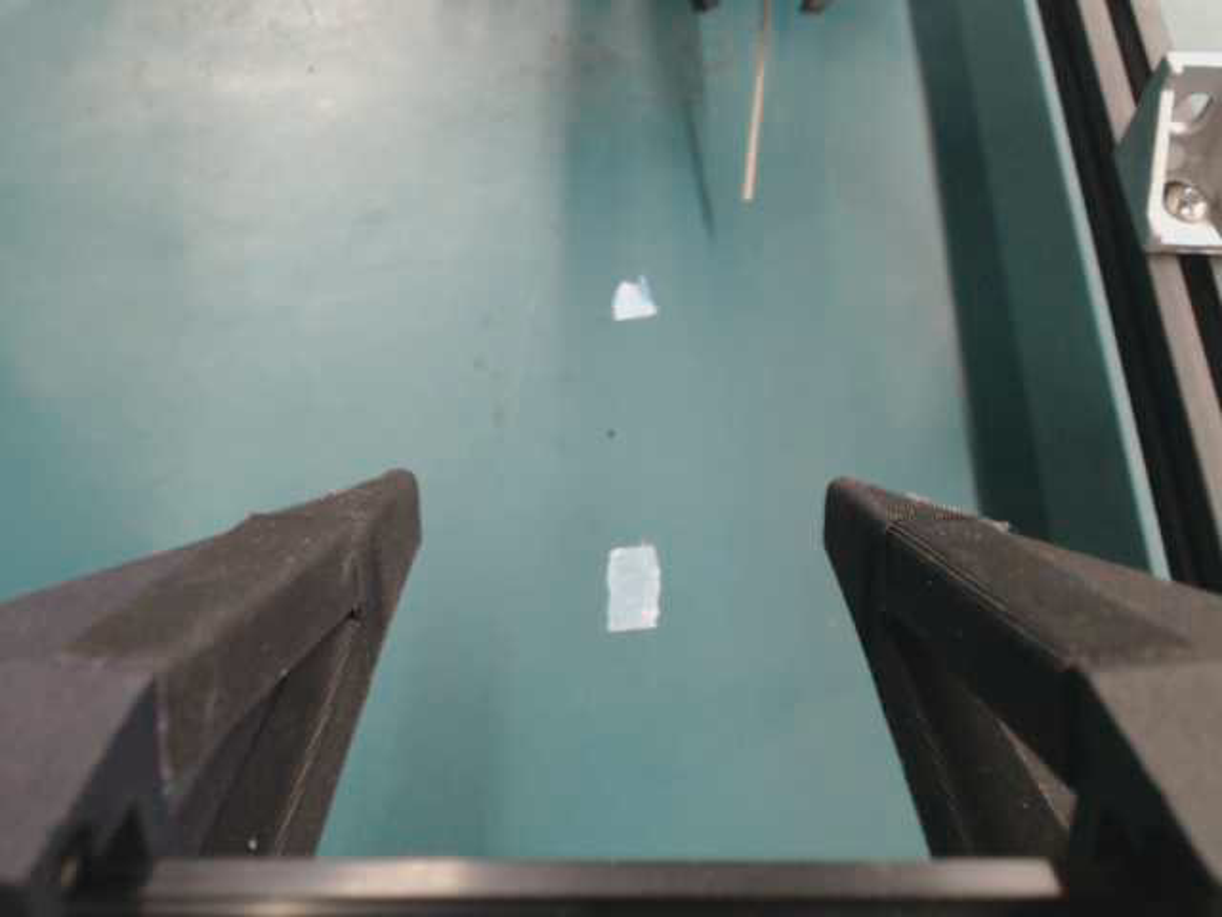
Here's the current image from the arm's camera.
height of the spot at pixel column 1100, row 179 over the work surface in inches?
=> 1.0 inches
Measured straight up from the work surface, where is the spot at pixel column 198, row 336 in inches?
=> 0.0 inches
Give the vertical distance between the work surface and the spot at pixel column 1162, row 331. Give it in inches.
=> 1.4 inches
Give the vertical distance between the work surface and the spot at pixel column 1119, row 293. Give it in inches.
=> 0.9 inches
